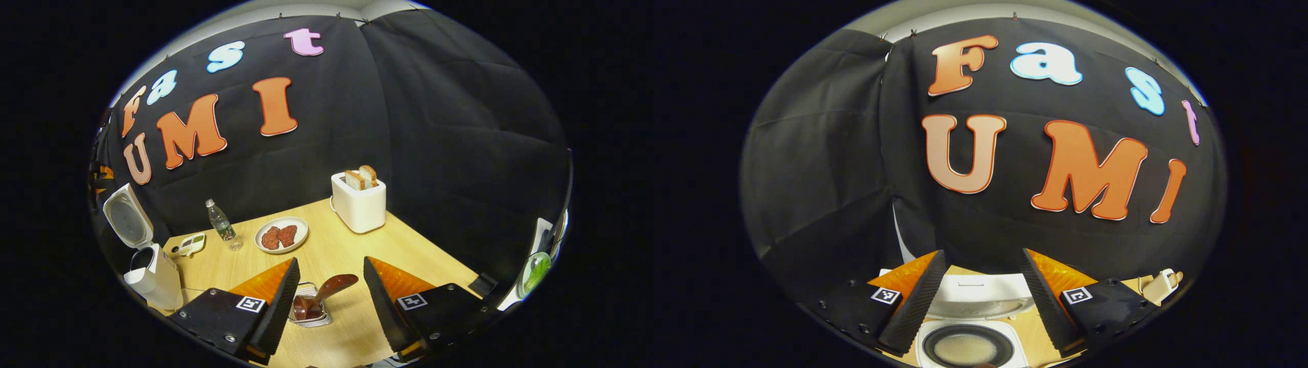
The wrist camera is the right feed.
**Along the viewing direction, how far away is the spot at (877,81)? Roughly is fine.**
541 millimeters

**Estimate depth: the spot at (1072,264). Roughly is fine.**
533 millimeters

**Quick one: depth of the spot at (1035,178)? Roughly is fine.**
498 millimeters

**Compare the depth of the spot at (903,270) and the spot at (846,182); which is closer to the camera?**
the spot at (903,270)

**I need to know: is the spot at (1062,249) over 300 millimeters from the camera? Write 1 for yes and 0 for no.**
1

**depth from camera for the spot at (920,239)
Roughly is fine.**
860 millimeters

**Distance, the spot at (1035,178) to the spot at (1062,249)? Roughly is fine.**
336 millimeters

